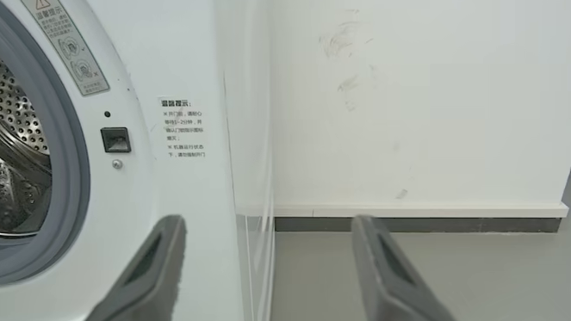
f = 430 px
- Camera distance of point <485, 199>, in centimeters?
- 100.9 cm
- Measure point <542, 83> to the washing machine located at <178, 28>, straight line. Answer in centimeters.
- 85.0 cm
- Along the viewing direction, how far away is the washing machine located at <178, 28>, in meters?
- 0.300 m
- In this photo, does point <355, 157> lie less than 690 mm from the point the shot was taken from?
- no
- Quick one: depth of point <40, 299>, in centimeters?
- 43.9 cm
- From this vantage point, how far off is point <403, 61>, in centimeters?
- 89.9 cm
